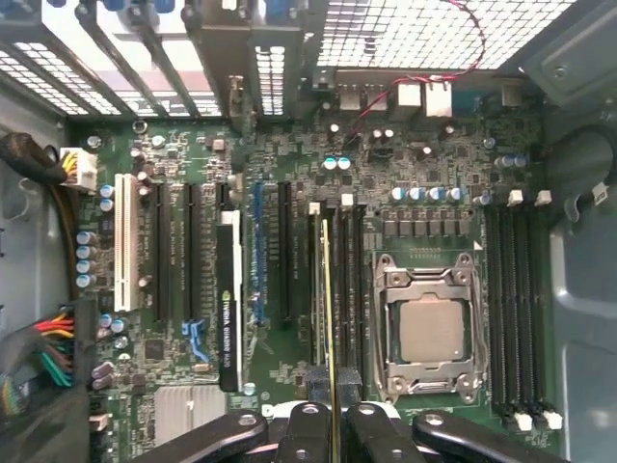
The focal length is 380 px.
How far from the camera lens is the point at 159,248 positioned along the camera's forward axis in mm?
243

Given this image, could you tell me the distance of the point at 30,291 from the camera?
0.210 m

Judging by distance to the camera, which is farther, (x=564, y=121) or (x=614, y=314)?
(x=564, y=121)

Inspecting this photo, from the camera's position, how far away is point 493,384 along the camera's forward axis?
259 millimetres

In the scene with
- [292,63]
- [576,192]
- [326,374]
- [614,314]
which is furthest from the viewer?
[576,192]

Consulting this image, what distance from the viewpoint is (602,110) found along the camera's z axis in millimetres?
219

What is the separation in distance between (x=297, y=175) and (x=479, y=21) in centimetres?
13.4

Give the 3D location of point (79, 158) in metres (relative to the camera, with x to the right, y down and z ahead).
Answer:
(-0.137, -0.047, 0.228)

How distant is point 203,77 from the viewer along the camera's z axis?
198 millimetres

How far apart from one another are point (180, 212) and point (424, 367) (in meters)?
0.192

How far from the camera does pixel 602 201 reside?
227mm

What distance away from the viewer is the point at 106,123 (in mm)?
252

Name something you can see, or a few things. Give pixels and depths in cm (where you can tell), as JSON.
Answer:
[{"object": "socket", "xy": [431, 328], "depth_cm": 25.3}, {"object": "black oblong card", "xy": [228, 300], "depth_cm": 18.4}, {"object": "ram", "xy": [327, 300]}]

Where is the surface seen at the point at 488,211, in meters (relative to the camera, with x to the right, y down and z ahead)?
(0.126, -0.018, 0.265)

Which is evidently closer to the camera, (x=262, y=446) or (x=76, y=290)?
(x=262, y=446)

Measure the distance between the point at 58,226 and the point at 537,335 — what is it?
1.067 ft

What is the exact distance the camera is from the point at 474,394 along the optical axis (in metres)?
0.258

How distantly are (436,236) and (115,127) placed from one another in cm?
22.9
